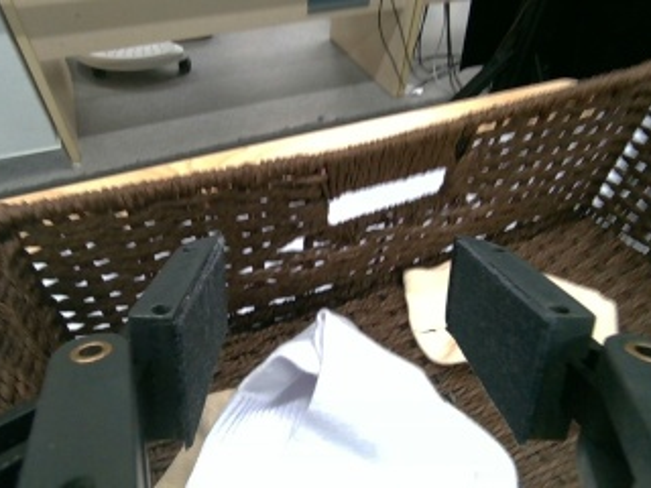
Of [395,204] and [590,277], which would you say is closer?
[395,204]

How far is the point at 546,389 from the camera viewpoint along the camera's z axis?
7.5cm

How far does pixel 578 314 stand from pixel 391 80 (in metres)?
1.745

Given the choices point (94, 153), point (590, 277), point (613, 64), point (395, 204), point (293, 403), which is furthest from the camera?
point (94, 153)

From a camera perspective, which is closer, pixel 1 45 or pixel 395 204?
pixel 395 204

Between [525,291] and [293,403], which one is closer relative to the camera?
[525,291]

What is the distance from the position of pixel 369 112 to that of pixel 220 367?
150.3cm

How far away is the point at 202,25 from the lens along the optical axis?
125.6cm

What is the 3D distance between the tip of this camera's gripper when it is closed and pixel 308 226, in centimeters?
12.3

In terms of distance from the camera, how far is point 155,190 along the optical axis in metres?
0.182

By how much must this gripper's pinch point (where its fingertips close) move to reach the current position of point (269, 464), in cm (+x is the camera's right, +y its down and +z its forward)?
(-2.3, 8.1, 6.2)

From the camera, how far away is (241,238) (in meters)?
0.221

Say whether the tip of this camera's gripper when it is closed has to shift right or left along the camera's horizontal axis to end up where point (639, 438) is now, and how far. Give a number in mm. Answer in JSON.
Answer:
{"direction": "right", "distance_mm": 37}

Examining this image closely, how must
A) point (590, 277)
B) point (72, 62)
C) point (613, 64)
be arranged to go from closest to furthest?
point (590, 277), point (613, 64), point (72, 62)

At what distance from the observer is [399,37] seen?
1560mm

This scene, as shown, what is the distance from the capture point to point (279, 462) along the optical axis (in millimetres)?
178

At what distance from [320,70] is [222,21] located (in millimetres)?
630

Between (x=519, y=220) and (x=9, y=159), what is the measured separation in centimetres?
145.3

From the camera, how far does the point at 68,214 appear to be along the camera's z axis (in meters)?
0.171

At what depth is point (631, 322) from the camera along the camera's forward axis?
28.7 centimetres

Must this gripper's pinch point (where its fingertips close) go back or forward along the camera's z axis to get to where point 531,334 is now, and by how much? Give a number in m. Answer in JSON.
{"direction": "back", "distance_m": 0.038}

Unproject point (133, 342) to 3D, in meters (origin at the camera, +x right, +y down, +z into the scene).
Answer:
(-0.030, 0.016, 0.068)

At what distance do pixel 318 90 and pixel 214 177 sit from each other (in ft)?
5.349

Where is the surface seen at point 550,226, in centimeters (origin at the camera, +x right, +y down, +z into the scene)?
(16.5, -1.3, 33.9)

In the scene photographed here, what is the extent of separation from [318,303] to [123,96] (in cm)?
166.7

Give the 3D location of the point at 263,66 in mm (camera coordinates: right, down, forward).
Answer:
(-264, -752, 1846)

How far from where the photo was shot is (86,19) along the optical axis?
1.112m
